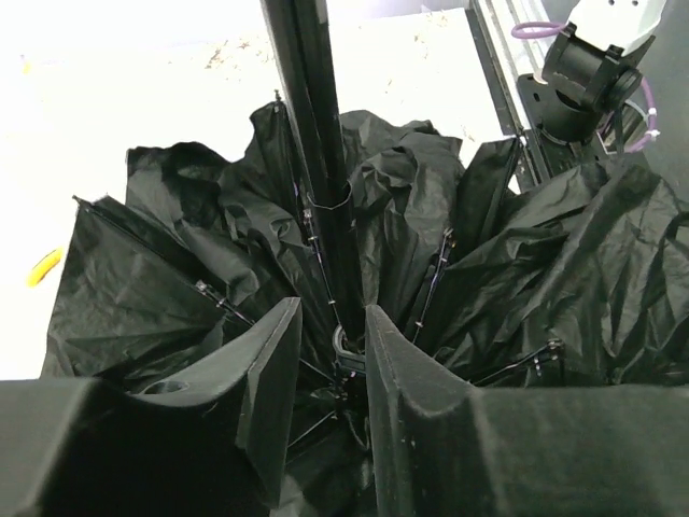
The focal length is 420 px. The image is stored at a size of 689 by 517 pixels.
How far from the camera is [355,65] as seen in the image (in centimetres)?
61.8

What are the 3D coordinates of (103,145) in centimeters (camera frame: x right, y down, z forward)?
(-34.8, -16.8, 59.6)

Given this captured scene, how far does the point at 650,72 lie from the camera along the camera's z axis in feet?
1.81

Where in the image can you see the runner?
(347, 345)

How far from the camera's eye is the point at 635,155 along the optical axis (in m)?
0.48

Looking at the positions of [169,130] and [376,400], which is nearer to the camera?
[376,400]

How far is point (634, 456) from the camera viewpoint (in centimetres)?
3.1

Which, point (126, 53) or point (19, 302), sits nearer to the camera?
point (19, 302)

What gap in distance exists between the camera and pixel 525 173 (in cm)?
51.4

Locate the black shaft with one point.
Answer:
(312,129)

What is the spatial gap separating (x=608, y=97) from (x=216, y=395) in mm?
490

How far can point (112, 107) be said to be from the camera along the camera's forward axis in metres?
0.63

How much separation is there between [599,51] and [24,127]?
2.495 ft

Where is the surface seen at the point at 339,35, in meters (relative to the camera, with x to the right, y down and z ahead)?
(-0.012, -0.354, 0.649)

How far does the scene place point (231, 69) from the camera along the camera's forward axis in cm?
63.8

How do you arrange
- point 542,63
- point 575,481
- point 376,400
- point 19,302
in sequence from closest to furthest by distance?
1. point 575,481
2. point 376,400
3. point 19,302
4. point 542,63

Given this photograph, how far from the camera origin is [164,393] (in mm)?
68

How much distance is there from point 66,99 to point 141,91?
0.12 meters

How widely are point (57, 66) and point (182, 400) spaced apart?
33.07 inches
